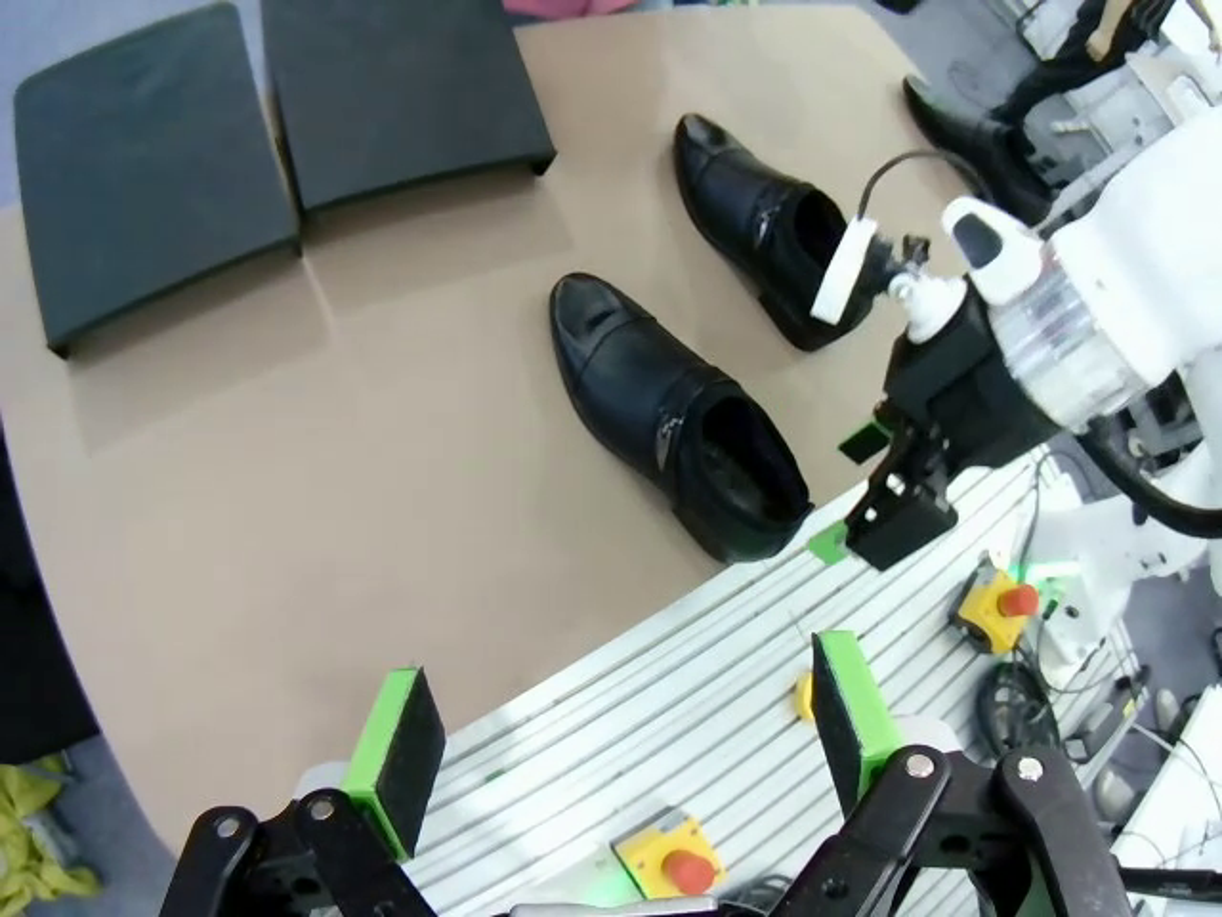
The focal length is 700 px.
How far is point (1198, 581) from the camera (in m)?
2.146
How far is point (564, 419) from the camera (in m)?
0.546
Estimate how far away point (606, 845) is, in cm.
59.4
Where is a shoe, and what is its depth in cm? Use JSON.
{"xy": [663, 409], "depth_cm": 49.3}
